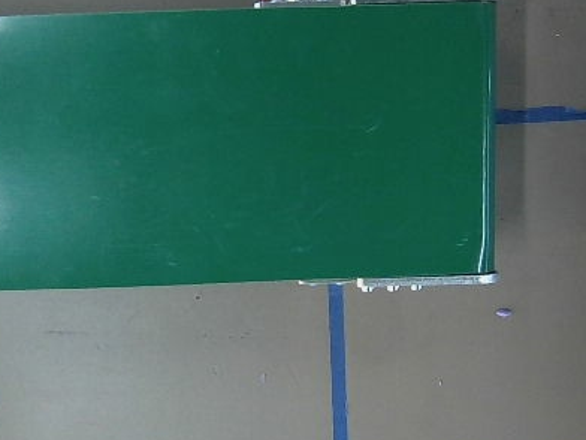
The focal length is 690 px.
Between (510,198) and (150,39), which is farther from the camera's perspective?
(510,198)

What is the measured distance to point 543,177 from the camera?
1.480ft

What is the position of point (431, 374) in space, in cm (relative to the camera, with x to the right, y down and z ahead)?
(9.5, 10.6, 46.9)

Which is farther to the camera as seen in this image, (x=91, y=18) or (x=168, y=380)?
(x=168, y=380)

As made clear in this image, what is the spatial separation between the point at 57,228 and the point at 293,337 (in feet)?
0.559

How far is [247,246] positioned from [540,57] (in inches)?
8.91

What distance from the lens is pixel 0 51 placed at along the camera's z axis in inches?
14.85

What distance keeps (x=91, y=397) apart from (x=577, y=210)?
0.351 metres

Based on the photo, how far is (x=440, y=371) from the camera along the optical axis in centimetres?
46.8

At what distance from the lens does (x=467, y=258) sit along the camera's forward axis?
388mm

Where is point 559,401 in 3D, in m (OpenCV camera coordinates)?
(0.185, 0.126, 0.470)

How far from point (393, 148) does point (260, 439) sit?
0.227 metres

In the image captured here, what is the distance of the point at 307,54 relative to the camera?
37.6 cm

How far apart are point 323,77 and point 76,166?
14.3 centimetres

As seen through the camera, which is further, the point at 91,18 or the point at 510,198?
the point at 510,198

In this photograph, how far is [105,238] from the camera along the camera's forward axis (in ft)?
1.268

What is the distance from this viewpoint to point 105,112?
14.99 inches

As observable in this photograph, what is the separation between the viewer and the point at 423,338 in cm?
46.6

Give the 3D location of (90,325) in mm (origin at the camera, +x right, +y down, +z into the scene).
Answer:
(-136, 71, 467)

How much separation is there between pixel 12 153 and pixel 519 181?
1.015ft

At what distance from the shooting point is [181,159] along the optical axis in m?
0.383
